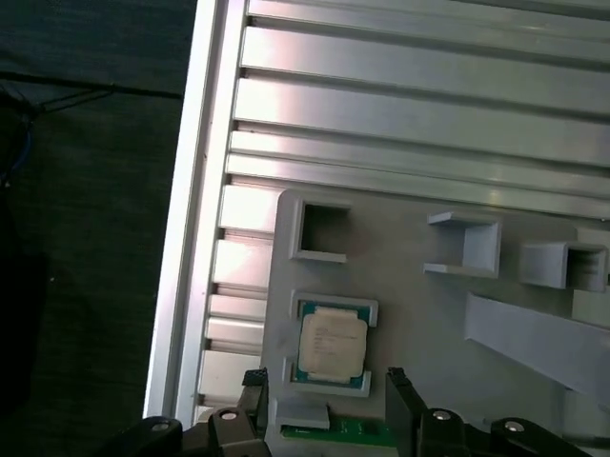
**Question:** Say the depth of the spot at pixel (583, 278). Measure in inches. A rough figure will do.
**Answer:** About 10 in from the camera.

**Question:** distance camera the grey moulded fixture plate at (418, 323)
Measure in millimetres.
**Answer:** 266 mm from the camera.

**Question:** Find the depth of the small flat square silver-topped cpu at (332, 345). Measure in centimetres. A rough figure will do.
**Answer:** Around 25 cm.

